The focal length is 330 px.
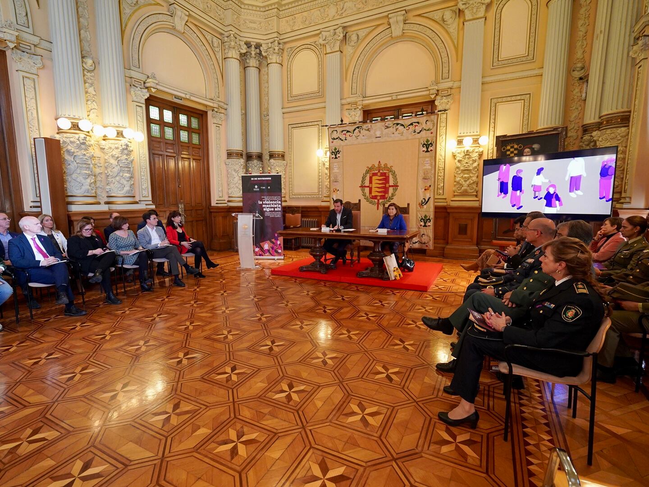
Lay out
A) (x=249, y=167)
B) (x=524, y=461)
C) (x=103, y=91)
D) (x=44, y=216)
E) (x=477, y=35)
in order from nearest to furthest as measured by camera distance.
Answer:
(x=524, y=461) < (x=44, y=216) < (x=103, y=91) < (x=477, y=35) < (x=249, y=167)

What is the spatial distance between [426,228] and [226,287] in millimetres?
4268

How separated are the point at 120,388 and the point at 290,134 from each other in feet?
25.7

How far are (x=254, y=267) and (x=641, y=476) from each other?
18.4 feet

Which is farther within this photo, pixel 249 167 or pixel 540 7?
pixel 249 167

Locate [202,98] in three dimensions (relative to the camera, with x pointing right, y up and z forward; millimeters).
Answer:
(-2943, 3467, 7779)

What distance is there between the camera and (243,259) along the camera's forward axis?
621 centimetres

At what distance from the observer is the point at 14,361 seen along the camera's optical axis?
106 inches

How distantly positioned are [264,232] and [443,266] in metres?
3.76

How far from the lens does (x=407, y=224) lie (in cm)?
686

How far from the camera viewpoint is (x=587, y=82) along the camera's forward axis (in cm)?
589

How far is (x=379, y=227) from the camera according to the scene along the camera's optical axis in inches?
226

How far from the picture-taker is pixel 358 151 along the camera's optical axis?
24.3 feet

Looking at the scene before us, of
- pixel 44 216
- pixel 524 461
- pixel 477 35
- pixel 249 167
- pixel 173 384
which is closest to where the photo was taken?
pixel 524 461

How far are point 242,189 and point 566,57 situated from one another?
6.71m

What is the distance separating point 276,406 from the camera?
6.91 ft

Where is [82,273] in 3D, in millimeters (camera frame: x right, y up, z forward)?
(-3065, -374, 4078)

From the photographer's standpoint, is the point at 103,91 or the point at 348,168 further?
the point at 348,168

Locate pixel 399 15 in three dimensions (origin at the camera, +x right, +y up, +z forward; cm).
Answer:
(169, 517, 739)

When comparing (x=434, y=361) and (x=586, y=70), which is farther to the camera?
(x=586, y=70)

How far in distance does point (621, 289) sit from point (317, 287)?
344 centimetres

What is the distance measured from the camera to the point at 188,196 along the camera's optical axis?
7.83 metres

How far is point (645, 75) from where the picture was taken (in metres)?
4.57
